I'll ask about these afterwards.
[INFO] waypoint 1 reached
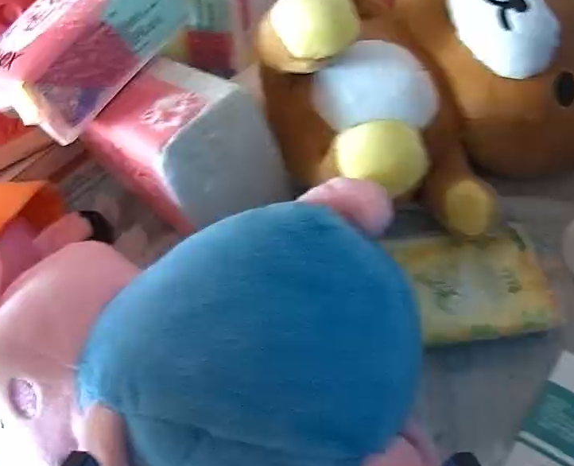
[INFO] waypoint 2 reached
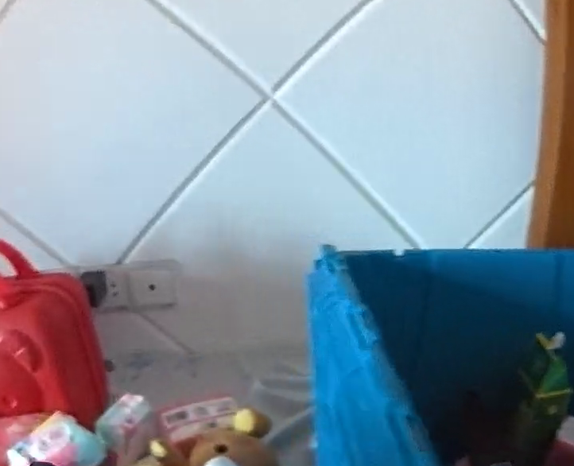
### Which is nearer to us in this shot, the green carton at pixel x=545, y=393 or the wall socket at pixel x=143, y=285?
the green carton

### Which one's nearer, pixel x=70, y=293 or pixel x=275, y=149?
pixel x=70, y=293

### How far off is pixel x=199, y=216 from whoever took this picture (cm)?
77.1 centimetres

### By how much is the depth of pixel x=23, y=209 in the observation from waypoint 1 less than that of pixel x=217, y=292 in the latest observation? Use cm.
57.2 centimetres

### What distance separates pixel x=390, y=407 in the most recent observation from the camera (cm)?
25.0 centimetres

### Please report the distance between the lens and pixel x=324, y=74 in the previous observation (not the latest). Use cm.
18.6 centimetres

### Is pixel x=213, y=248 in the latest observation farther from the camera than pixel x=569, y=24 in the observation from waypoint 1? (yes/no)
yes

